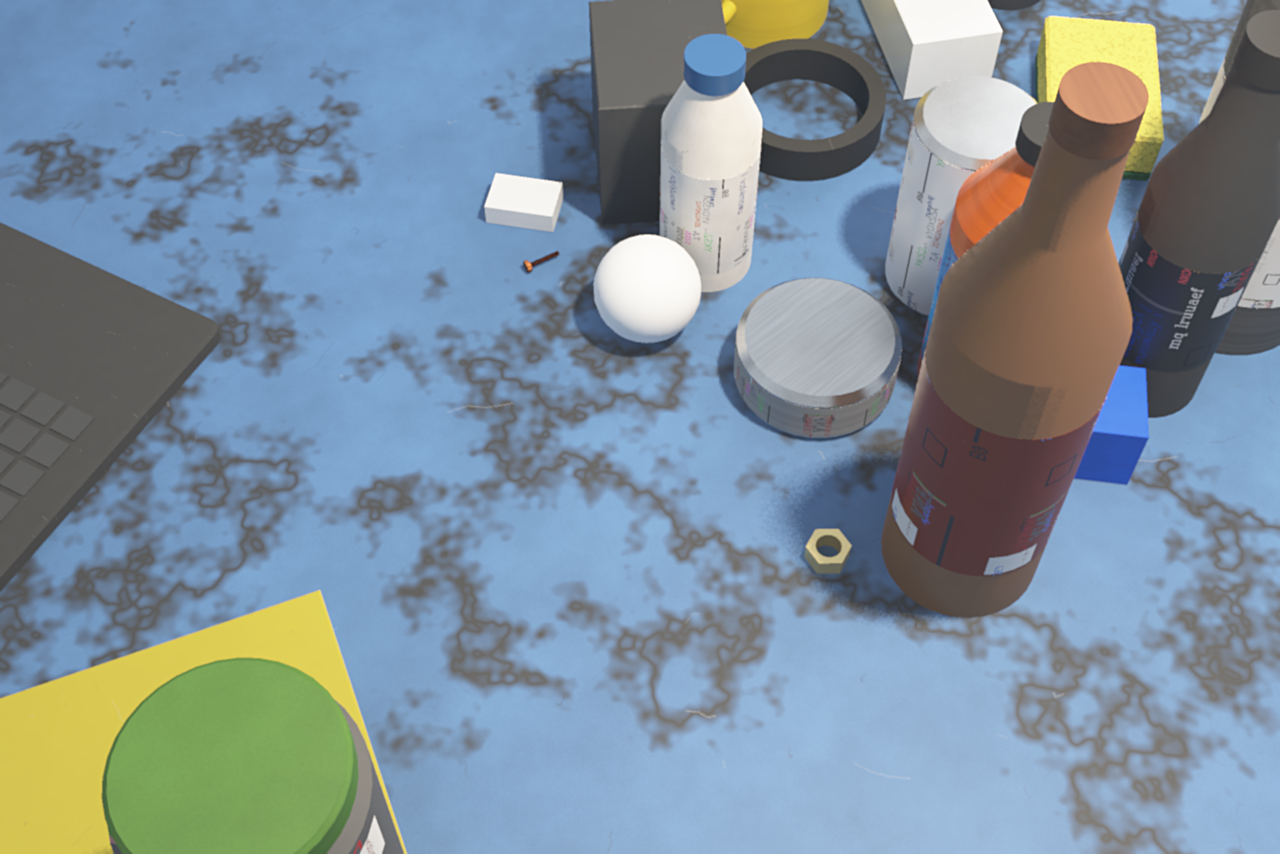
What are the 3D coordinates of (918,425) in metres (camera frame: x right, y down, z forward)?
(0.119, -0.001, 0.680)

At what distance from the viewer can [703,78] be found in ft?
2.504

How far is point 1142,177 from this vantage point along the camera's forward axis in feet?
3.018

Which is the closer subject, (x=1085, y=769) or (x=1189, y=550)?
(x=1085, y=769)

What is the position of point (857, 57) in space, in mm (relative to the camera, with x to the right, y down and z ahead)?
(130, -221, 949)

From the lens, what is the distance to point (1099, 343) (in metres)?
0.603

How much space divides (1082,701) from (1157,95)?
14.89 inches

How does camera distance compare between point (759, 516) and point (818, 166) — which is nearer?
point (759, 516)

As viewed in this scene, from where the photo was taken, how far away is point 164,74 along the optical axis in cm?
97.6

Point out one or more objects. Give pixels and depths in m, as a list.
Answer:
- can (816, 357): 0.805 m

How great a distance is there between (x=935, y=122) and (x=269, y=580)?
0.395 m

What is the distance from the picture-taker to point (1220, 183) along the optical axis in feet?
2.294

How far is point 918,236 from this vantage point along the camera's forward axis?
2.690 feet

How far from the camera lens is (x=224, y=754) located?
0.487 meters

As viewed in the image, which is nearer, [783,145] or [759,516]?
[759,516]

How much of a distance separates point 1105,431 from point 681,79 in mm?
286

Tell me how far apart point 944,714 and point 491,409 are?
27.8cm

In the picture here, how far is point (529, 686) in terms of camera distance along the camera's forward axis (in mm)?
739
